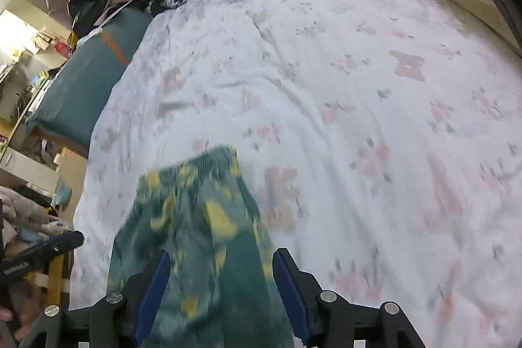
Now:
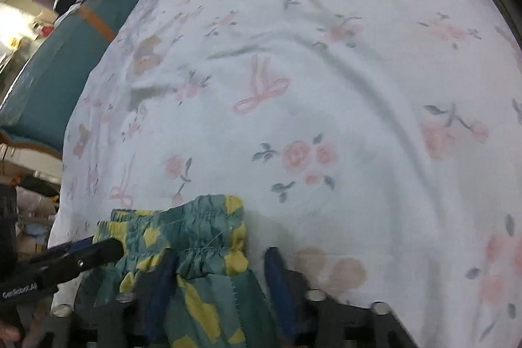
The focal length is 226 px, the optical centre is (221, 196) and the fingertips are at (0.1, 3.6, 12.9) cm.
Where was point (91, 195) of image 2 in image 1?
[125, 174]
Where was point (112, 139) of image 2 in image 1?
[144, 135]
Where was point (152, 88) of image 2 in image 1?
[177, 103]
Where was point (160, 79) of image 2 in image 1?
[183, 98]
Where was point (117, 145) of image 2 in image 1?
[149, 139]
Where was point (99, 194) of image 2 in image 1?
[134, 172]
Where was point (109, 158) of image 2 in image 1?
[141, 148]
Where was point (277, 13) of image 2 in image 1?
[258, 61]
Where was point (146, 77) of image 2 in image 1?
[172, 95]
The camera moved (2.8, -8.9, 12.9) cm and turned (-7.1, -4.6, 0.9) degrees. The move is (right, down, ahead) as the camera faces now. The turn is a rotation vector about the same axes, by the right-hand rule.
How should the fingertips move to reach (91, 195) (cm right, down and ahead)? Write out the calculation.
Match in image 1: (125, 174)
Lens distortion: too large to triangulate
Depth by eye ≈ 27.7 cm
Right of the camera ≈ -18.0 cm
Down from the camera ≈ -0.2 cm
From the fingertips = (right, down, depth) - fingertips = (-18.0, -0.2, 27.7) - (0.1, 3.6, 12.9) = (-18.1, -3.8, 14.8) cm
Would closing now pinch that exact spot? no
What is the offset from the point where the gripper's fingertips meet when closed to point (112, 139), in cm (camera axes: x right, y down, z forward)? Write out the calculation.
Match in image 1: (144, 135)
Lens distortion: too large to triangulate
Depth by eye ≈ 27.7 cm
Right of the camera ≈ -14.9 cm
Down from the camera ≈ -7.9 cm
From the fingertips = (right, down, depth) - fingertips = (-14.9, -7.9, 27.7) - (0.1, 3.6, 12.9) = (-15.0, -11.5, 14.8) cm
Would closing now pinch that exact spot? no
